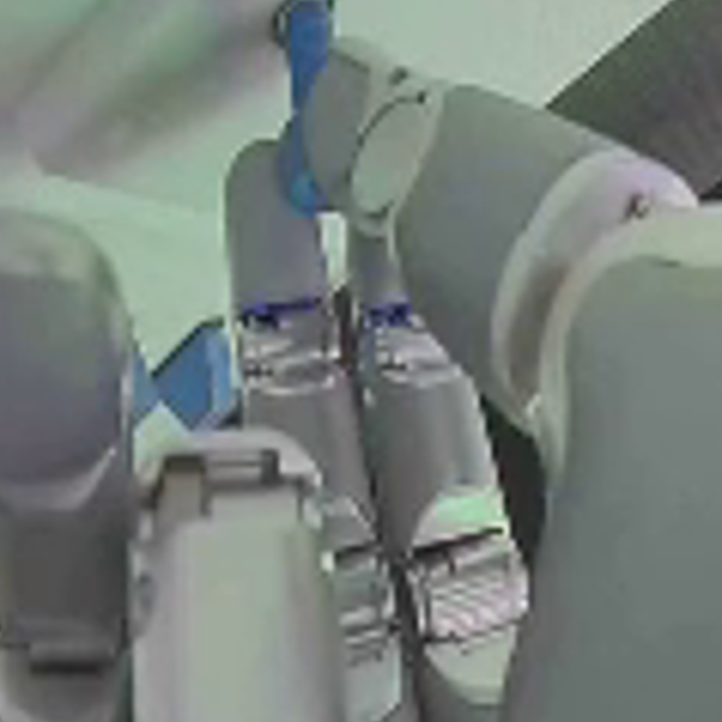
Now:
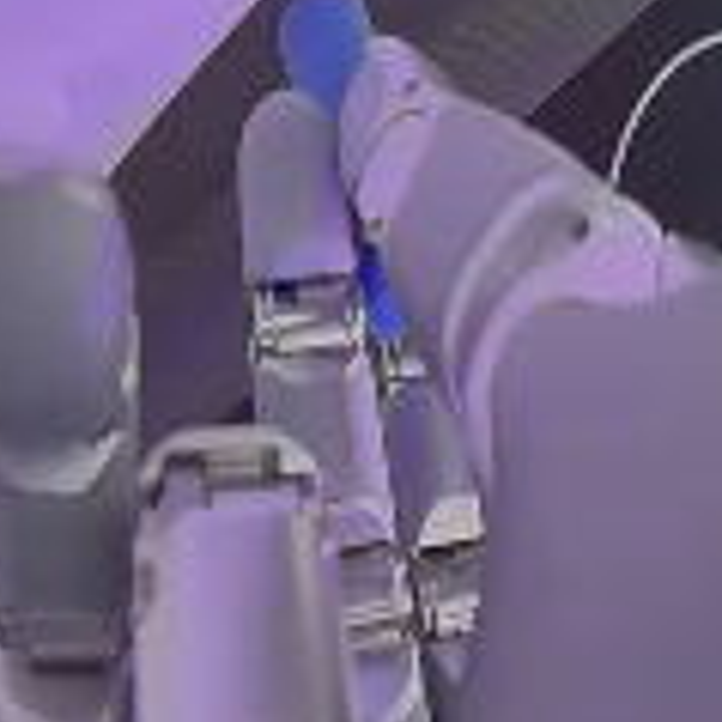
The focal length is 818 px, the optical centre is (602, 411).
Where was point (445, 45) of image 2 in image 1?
hidden
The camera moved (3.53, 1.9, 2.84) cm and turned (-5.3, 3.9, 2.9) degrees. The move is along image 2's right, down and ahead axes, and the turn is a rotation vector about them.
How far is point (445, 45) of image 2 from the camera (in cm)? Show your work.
In image 1: hidden, so can't triangulate
Depth ~ 38.1 cm
